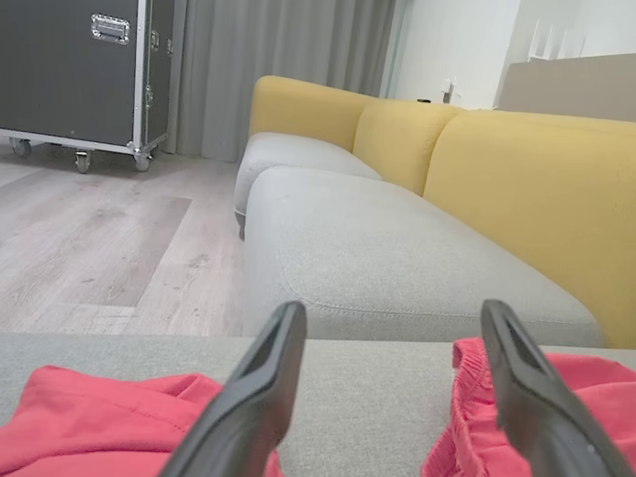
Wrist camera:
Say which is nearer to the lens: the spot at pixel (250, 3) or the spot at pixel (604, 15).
The spot at pixel (604, 15).
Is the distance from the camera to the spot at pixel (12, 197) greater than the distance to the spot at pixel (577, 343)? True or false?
True.
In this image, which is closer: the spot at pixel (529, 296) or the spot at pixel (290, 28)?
The spot at pixel (529, 296).
